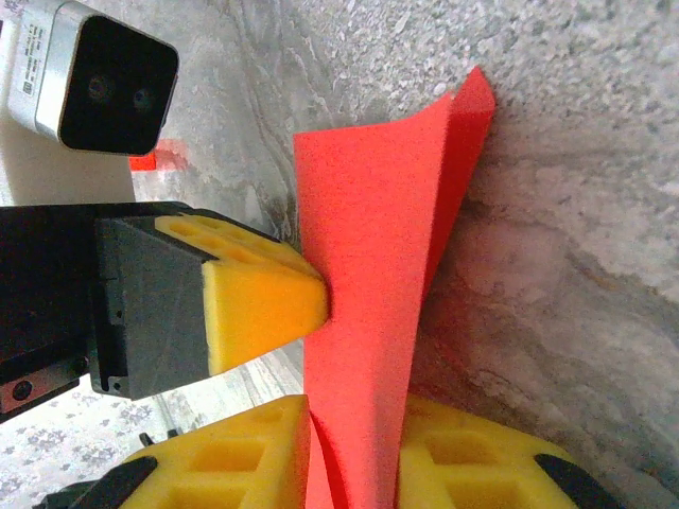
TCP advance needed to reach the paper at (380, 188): 2.9 centimetres
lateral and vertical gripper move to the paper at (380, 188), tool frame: 0.9 centimetres right / 4.3 centimetres up
